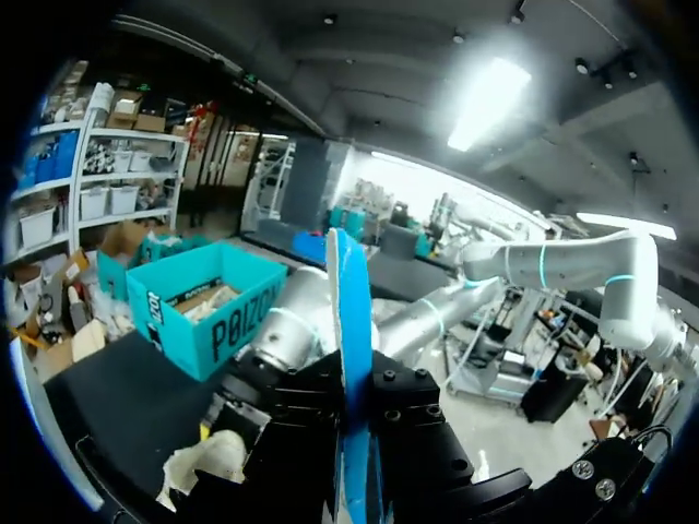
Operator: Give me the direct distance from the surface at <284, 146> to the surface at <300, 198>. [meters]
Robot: ~3.27 metres
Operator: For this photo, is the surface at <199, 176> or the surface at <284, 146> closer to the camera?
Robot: Should be the surface at <199, 176>.
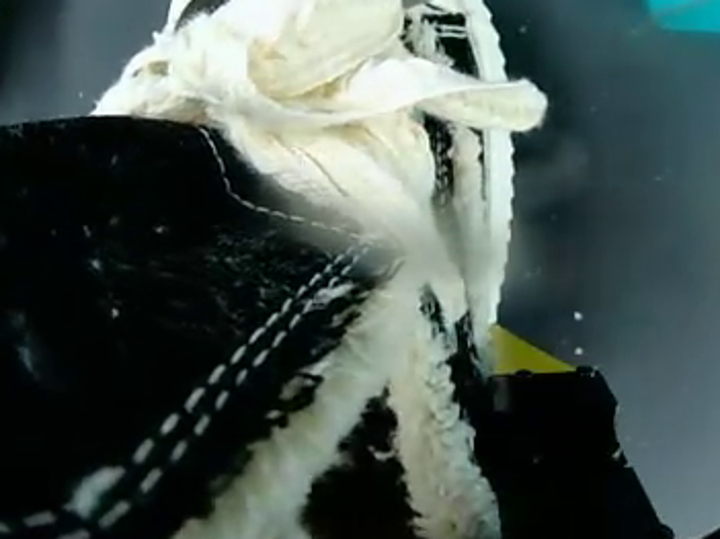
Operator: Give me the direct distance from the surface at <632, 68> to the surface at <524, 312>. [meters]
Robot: ~0.13 metres
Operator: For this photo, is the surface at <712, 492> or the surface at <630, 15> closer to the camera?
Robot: Should be the surface at <630, 15>.
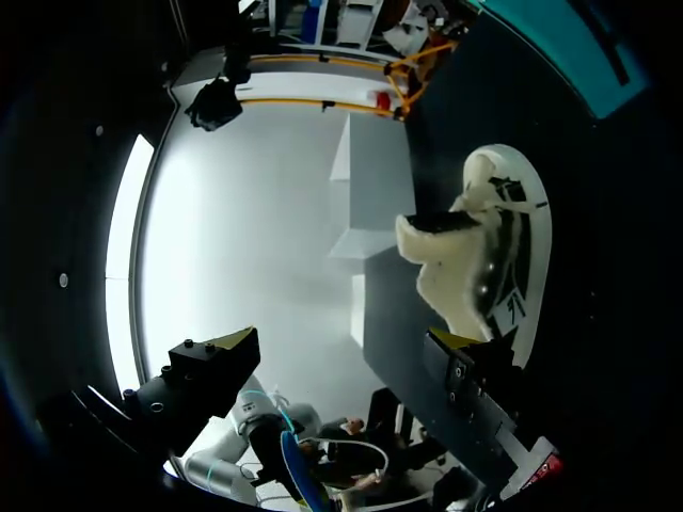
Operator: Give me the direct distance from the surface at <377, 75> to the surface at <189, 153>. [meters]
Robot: ~1.95 metres
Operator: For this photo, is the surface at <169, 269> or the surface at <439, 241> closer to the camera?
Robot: Should be the surface at <439, 241>.
